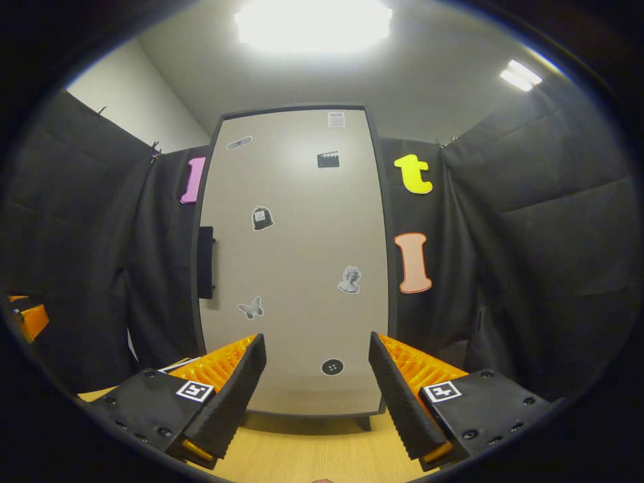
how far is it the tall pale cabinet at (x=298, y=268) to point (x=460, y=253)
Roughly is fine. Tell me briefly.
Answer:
Straight-line distance, the tall pale cabinet at (x=298, y=268) to point (x=460, y=253): 86 centimeters.
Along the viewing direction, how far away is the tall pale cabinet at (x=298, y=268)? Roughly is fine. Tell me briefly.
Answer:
The distance from the camera to the tall pale cabinet at (x=298, y=268) is 36 centimeters.
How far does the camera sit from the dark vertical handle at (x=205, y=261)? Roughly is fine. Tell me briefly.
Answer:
The dark vertical handle at (x=205, y=261) appears at a camera distance of 34 centimeters.
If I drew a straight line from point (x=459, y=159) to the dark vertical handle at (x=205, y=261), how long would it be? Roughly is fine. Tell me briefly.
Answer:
As the crow flies, point (x=459, y=159) to the dark vertical handle at (x=205, y=261) is 118 centimeters.
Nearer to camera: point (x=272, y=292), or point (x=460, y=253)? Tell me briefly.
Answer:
In the depth comparison of point (x=272, y=292) and point (x=460, y=253), the closer one is point (x=272, y=292).
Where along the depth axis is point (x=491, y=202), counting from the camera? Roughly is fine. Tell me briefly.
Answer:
From the lens, point (x=491, y=202) is about 67 centimeters away.
